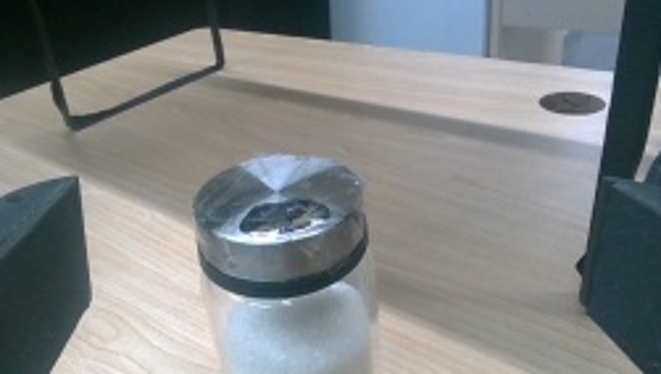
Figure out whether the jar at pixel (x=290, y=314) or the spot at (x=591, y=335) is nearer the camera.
the jar at pixel (x=290, y=314)
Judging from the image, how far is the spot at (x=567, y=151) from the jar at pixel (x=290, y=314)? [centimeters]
33.1 centimeters
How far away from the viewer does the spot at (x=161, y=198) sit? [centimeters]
44.0 centimeters
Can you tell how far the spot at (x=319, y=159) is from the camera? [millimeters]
226 millimeters
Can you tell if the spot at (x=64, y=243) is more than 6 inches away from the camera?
no
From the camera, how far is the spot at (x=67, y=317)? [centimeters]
8.6 centimeters
